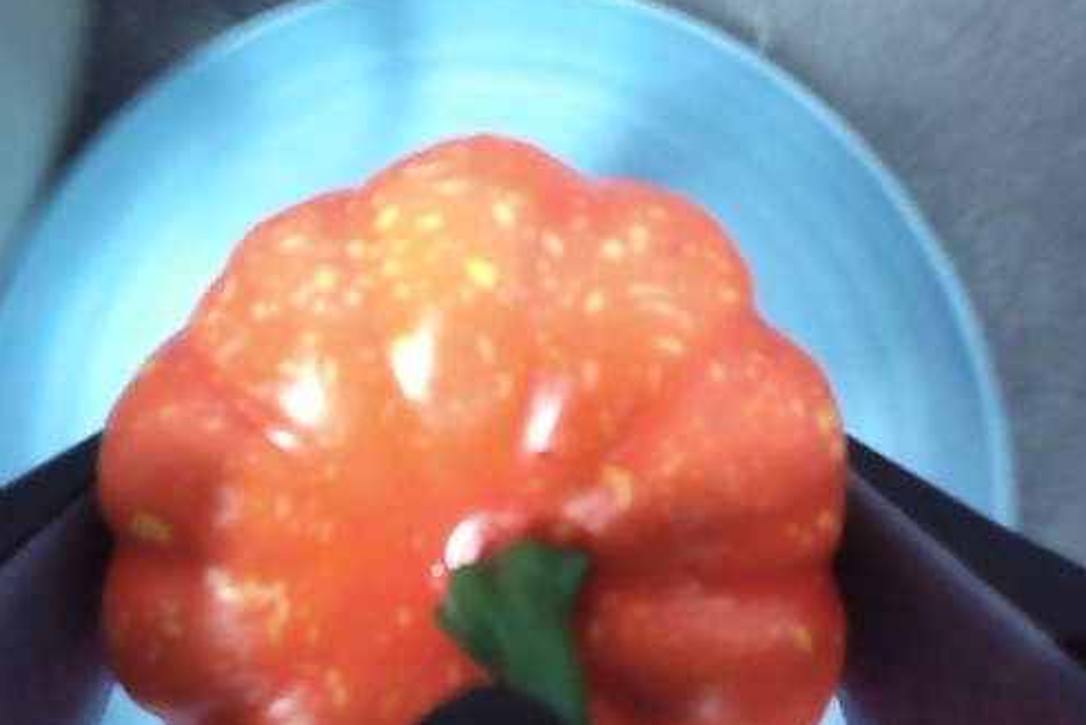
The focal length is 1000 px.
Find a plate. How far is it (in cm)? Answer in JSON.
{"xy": [479, 65], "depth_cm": 21.9}
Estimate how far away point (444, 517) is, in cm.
9.0
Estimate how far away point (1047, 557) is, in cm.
9.3
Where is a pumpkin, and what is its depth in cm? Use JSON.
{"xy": [479, 451], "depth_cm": 9.0}
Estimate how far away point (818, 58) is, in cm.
21.9
